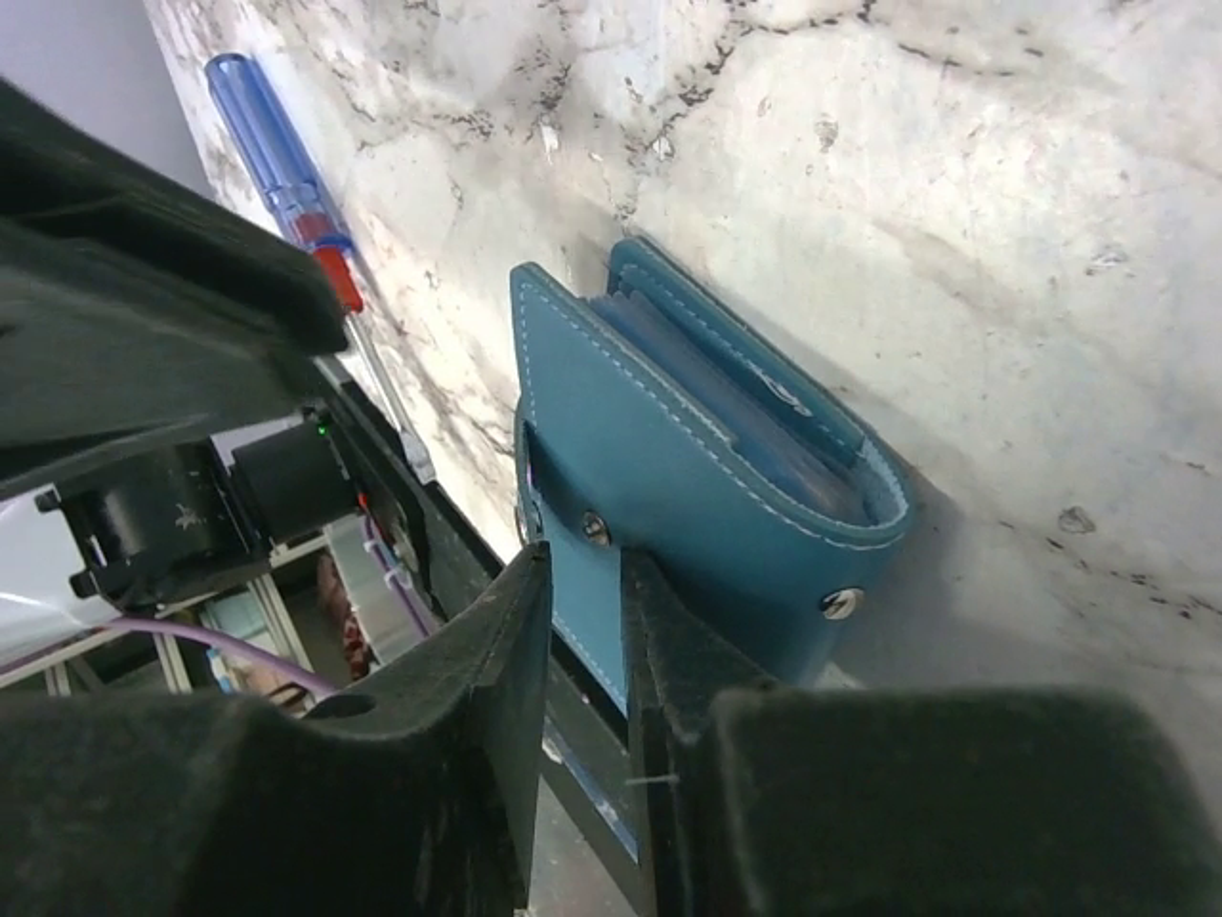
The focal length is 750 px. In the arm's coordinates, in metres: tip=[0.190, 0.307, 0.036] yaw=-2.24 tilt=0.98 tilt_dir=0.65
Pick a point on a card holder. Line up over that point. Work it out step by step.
Card holder: pixel (631, 463)
Spot straight below the gripper: (614, 548)
Offset right in the image ~ 0.007 m
Offset up in the image ~ 0.028 m
Image right, in the arm's axes = (cos(yaw), sin(yaw)) = (cos(-2.24), sin(-2.24)) = (-0.620, -0.784)
Image up, in the arm's axes = (-sin(yaw), cos(yaw)) = (0.784, -0.620)
Move = offset right * image right + offset up * image up = 0.007 * (-0.620, -0.784) + 0.028 * (0.784, -0.620) = (0.018, -0.023) m
New position = tip + move = (0.190, 0.307) + (0.018, -0.023) = (0.208, 0.284) m
Distance to move = sqrt(0.018**2 + (-0.023)**2) = 0.029 m
Lined up already (within 0.02 m)? 0.029 >= 0.02, so no
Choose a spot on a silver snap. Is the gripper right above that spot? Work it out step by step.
Silver snap: pixel (837, 602)
Spot straight below the gripper: (614, 548)
Offset right in the image ~ 0.049 m
Offset up in the image ~ 0.026 m (measured in the arm's xy plane; from this camera angle, the point appears below the landing spot)
Image right, in the arm's axes = (cos(yaw), sin(yaw)) = (cos(-2.24), sin(-2.24)) = (-0.620, -0.784)
Image up, in the arm's axes = (-sin(yaw), cos(yaw)) = (0.784, -0.620)
Move = offset right * image right + offset up * image up = 0.049 * (-0.620, -0.784) + 0.026 * (0.784, -0.620) = (-0.010, -0.055) m
New position = tip + move = (0.190, 0.307) + (-0.010, -0.055) = (0.180, 0.252) m
Distance to move = sqrt((-0.010)**2 + (-0.055)**2) = 0.056 m
Lined up (within 0.02 m)? 0.056 >= 0.02, so no
